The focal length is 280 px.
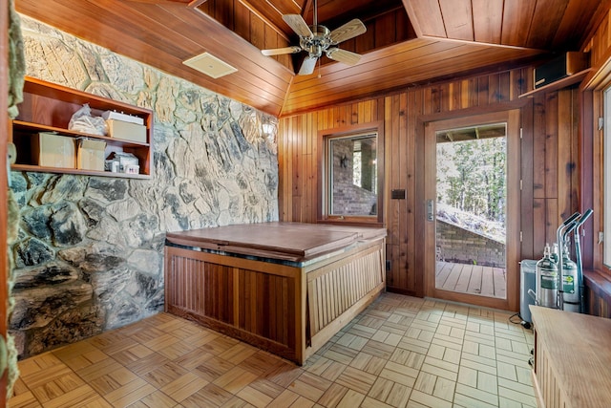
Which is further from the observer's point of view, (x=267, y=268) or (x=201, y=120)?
(x=201, y=120)

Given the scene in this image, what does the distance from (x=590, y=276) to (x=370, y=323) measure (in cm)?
176

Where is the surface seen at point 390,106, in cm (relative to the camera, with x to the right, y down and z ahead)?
(109, -124, 352)

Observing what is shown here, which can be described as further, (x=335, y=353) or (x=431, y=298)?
(x=431, y=298)

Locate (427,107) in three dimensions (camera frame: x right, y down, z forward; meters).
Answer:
(1.44, -1.14, 3.27)

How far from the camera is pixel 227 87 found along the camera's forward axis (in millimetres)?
3441

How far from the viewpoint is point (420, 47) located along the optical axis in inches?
108

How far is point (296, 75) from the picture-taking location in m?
3.48

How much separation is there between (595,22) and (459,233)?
2.07 m

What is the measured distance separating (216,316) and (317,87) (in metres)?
2.98

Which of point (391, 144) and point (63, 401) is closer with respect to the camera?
point (63, 401)

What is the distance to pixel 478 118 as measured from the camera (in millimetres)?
2994

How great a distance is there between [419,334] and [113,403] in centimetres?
227

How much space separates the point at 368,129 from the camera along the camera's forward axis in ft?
12.3

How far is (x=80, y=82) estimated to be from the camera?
7.50ft

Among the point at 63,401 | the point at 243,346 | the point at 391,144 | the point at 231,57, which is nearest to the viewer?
the point at 63,401

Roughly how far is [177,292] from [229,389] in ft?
4.41

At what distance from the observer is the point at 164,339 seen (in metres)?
2.36

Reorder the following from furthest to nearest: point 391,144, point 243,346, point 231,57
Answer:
1. point 391,144
2. point 231,57
3. point 243,346

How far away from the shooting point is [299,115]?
432 centimetres

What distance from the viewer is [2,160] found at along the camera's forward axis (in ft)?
1.68

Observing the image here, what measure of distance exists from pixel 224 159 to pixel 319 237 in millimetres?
1780

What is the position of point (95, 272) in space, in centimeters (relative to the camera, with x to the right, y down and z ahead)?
(-182, 60, 241)
